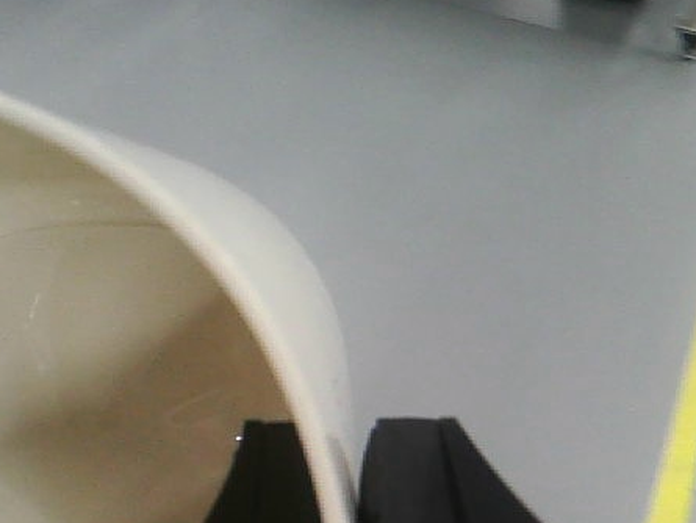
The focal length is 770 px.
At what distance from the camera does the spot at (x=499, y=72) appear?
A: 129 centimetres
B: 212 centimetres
B
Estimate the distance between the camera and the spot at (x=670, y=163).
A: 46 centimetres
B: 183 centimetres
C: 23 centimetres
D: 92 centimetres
B
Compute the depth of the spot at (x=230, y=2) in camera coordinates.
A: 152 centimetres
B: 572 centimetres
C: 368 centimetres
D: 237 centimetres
D
